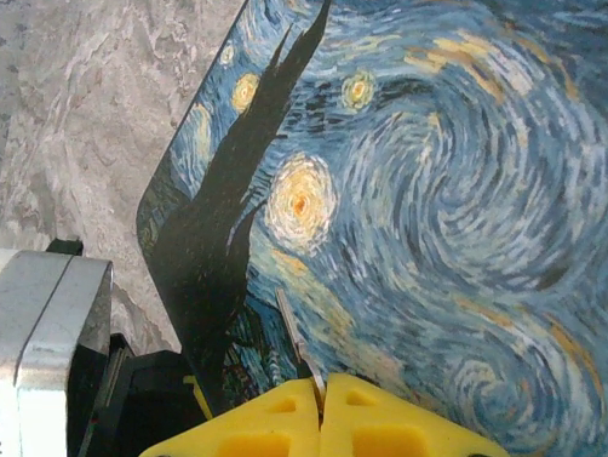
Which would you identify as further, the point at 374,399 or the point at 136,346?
the point at 136,346

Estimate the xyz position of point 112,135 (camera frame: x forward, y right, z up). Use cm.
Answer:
(36.1, -14.6, 7.1)

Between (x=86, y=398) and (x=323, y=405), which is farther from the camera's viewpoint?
(x=86, y=398)

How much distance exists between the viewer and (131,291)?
31.7cm

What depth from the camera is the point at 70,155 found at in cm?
41.5

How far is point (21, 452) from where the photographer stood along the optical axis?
0.091m

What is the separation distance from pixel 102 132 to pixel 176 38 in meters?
0.110

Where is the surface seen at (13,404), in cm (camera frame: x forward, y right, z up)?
(8.9, -5.4, -3.3)

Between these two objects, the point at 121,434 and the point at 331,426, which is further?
the point at 121,434

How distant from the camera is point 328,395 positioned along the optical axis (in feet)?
0.270

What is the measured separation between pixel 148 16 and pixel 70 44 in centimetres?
15.0

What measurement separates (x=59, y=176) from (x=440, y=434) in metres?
0.438

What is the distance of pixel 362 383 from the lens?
88 mm

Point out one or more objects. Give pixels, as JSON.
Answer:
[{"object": "painted lid", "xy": [471, 176]}, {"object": "key", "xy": [291, 324]}]

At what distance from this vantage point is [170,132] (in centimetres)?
30.3

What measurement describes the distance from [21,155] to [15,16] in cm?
21.1

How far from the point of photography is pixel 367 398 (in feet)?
0.269

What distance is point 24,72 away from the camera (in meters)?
0.535
